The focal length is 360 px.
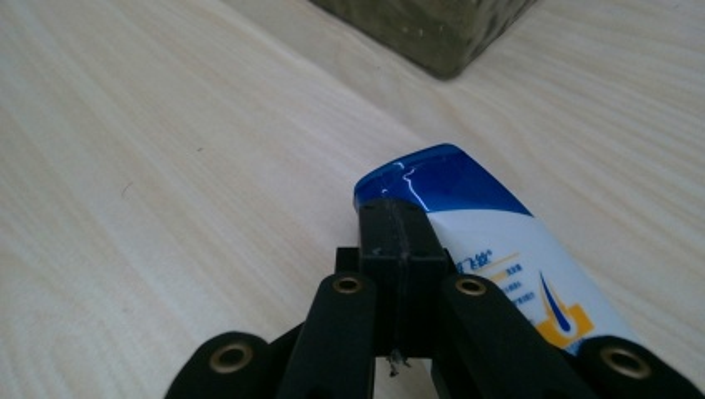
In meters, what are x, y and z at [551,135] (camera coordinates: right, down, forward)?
(0.091, -0.030, 0.163)

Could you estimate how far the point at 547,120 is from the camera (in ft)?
0.548

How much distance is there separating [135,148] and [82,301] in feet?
0.237

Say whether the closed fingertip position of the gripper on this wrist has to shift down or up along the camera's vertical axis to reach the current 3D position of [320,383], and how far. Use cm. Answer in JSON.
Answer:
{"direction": "down", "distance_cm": 1.7}

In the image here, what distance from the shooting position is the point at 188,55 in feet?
0.649

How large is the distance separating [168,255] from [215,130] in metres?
0.063

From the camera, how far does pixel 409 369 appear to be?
0.106 metres

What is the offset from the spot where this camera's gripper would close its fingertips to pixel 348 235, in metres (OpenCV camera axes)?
(-0.010, 0.006, 0.035)

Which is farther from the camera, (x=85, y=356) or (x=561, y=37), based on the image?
(x=561, y=37)

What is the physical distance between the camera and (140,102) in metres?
0.185

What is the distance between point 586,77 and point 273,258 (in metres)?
0.173

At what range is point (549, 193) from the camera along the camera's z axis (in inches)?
5.94

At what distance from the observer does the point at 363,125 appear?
0.171m

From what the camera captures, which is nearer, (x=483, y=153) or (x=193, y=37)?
(x=483, y=153)

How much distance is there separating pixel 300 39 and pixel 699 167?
7.76 inches

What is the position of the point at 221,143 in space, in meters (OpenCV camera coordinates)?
(-0.061, -0.027, 0.171)

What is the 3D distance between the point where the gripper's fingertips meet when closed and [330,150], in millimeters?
65

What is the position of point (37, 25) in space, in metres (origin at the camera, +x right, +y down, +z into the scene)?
(-0.189, -0.105, 0.216)

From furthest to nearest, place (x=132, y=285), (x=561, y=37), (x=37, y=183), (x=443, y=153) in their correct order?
1. (x=561, y=37)
2. (x=37, y=183)
3. (x=132, y=285)
4. (x=443, y=153)

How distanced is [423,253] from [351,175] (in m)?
0.086

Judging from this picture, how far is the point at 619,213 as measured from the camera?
0.146 metres

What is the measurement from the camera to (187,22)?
0.690 feet

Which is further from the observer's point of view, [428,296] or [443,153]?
[443,153]

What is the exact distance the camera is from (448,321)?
0.219ft

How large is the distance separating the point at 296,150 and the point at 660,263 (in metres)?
0.153

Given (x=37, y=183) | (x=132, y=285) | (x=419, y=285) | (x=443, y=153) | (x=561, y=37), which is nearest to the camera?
(x=419, y=285)

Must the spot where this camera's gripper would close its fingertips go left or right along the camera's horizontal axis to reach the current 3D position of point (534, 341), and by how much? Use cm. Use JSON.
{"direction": "right", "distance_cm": 2.0}
